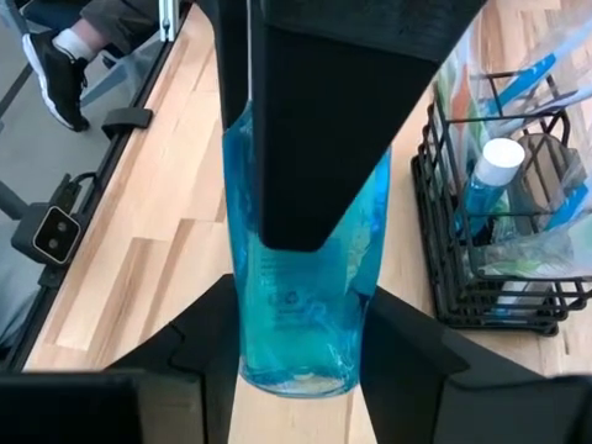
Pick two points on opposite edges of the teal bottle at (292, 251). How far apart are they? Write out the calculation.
Actual size ≈ 3.2 cm
Opposite edges: (231, 247), (380, 259)
Size in the image = √((380 − 231)² + (259 − 247)²) = 149 px
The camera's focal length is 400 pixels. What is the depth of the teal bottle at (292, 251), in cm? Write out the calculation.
Distance = focal length × actual size ÷ size in the image = 400 × 3.2 ÷ 149 = 8.6 cm
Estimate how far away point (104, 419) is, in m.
0.036
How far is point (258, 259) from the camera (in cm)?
8.4
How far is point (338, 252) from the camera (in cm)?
8.1
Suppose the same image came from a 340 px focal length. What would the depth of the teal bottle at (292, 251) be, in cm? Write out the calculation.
Distance = focal length × actual size ÷ size in the image = 340 × 3.2 ÷ 149 = 7.3 cm
